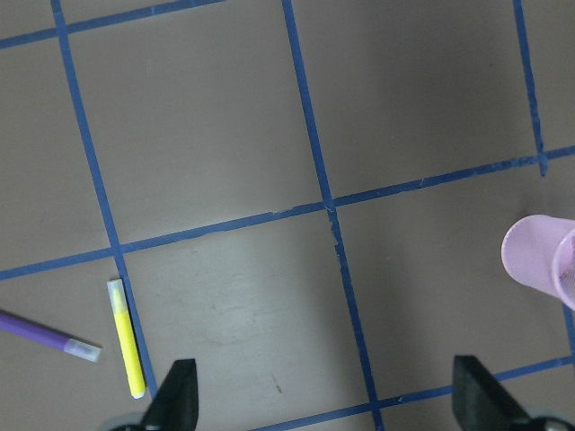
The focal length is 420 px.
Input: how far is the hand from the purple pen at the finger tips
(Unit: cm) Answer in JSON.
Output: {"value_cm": 41.6}
